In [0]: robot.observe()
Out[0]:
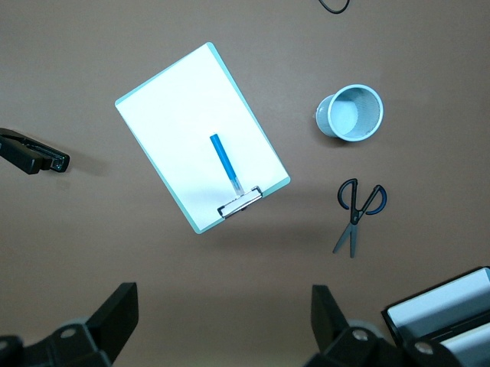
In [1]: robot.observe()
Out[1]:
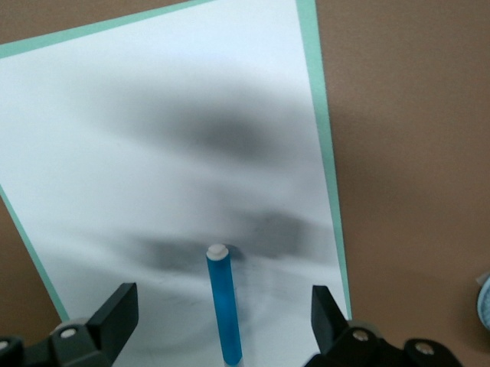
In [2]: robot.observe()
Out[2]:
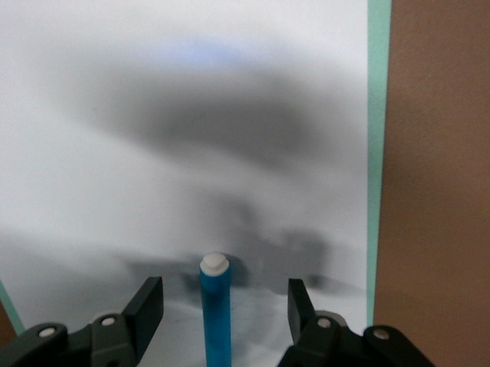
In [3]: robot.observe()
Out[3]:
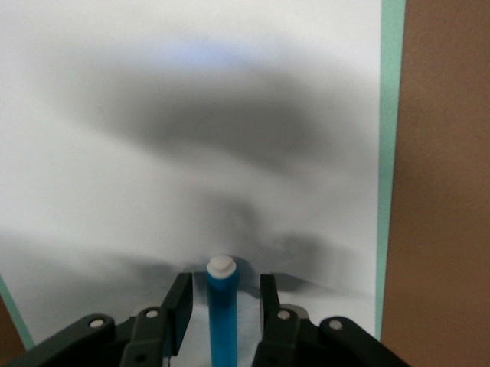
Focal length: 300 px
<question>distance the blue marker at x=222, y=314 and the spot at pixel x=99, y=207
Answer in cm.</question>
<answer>Around 8.5 centimeters.</answer>
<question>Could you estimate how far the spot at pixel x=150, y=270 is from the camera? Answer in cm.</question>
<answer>Roughly 16.3 centimeters from the viewpoint.</answer>
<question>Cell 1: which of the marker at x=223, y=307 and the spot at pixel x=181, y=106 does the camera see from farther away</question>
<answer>The marker at x=223, y=307 is the more distant one.</answer>
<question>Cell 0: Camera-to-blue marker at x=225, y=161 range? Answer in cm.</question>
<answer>About 56.9 centimeters.</answer>
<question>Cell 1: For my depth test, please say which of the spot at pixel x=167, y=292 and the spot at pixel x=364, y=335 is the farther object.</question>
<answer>It would be the spot at pixel x=167, y=292.</answer>
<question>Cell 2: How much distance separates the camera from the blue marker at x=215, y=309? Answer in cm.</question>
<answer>Somewhere near 15.9 centimeters.</answer>
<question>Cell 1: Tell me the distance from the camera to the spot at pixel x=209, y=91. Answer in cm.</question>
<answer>Maybe 17.8 centimeters.</answer>
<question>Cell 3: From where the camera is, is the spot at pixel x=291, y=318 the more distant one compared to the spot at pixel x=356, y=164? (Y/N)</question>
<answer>N</answer>
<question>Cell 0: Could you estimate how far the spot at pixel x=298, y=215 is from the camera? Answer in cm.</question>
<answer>Estimated at 60.1 centimeters.</answer>
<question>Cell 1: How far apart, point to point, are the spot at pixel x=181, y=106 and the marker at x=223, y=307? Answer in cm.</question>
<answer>Looks like 14.0 centimeters.</answer>
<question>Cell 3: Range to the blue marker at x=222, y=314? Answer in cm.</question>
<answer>Estimated at 15.6 centimeters.</answer>
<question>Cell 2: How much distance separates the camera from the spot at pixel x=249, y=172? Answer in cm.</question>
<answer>Close to 14.5 centimeters.</answer>
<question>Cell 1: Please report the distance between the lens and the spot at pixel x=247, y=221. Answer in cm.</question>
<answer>Around 20.4 centimeters.</answer>
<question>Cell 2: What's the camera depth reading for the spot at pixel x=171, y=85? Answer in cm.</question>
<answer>The spot at pixel x=171, y=85 sits about 13.2 centimeters away.</answer>
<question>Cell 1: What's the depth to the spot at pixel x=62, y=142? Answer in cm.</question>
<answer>Around 18.7 centimeters.</answer>
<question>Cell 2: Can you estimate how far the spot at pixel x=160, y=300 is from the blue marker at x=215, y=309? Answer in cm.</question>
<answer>It comes to 3.0 centimeters.</answer>
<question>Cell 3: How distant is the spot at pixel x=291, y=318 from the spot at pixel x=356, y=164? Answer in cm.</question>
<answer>~7.5 centimeters</answer>
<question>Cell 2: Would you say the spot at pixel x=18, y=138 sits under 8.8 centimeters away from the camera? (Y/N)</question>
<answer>N</answer>
